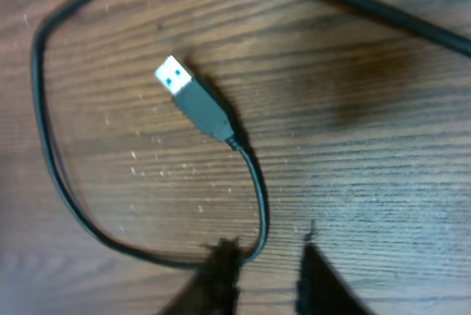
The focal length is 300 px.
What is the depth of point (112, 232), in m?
0.201
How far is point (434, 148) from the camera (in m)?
0.115
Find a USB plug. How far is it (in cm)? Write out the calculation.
Pixel: (206, 110)
Edge pixels: (160, 66), (234, 134)
Apparent span = √((234 − 160)² + (134 − 66)²) = 100 px
Real span ≈ 4.2 cm
Distance from the camera = focal length × real span / apparent span = 300 × 4.2 / 100 = 12.6 cm
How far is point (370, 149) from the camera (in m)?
0.123
